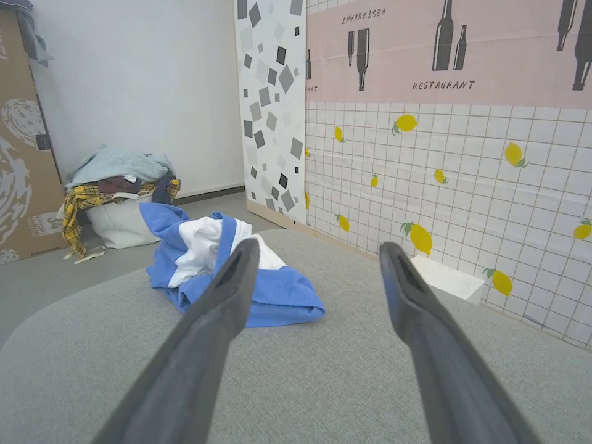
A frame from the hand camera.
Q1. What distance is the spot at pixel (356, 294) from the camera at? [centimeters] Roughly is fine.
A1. 43cm

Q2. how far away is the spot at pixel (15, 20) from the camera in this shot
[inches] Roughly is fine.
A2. 45in

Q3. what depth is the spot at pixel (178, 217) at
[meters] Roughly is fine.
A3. 0.43m

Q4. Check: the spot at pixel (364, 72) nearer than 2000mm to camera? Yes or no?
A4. yes

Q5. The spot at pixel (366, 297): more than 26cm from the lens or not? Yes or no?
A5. yes

